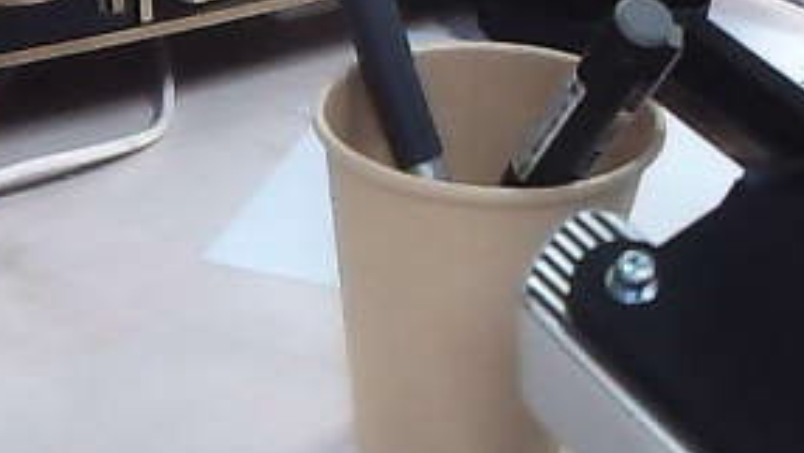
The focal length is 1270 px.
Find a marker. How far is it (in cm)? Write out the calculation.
Location: (636, 49)
Edge pixels: (544, 184), (664, 7)
Apparent span = sqrt((664 - 544)**2 + (184 - 7)**2) = 214 px
Actual span ~ 4.1 cm
Depth = focal length * actual span / apparent span = 1270 * 4.1 / 214 = 24.3 cm
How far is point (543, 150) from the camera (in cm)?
25.4
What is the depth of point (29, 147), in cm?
45.8
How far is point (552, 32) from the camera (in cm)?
52.6
